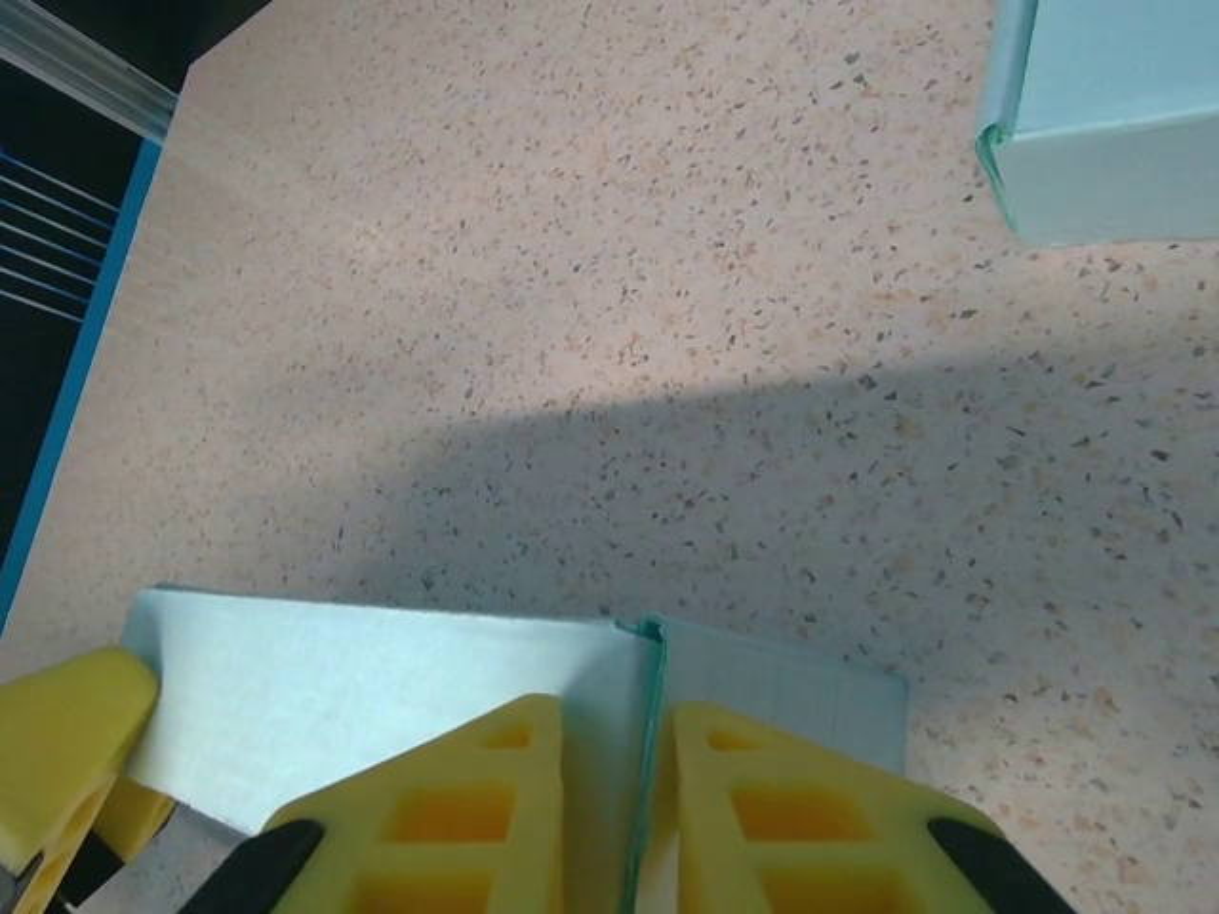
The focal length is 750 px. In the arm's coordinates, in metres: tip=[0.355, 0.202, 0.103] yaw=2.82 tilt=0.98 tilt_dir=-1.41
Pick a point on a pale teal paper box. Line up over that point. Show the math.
Pale teal paper box: at (1098, 122)
Spot straight below the gripper: (623, 741)
Gap right in the picture ≈ 0.069 m
Gap up in the picture ≈ 0.105 m
Picture right, in the arm's axes = (cos(yaw), sin(yaw)) = (cos(2.82), sin(2.82)) = (-0.949, 0.316)
Picture up, in the arm's axes = (-sin(yaw), cos(yaw)) = (-0.316, -0.949)
Move = gap right × picture right + gap up × picture up = 0.069 × (-0.949, 0.316) + 0.105 × (-0.316, -0.949) = (-0.099, -0.078) m
Goal = tip + move = (0.355, 0.202) + (-0.099, -0.078) = (0.256, 0.124) m
Distance to move = √((-0.099)² + (-0.078)²) = 0.126 m
Lined up before the move (within 0.02 m)? 0.126 ≥ 0.02, so no
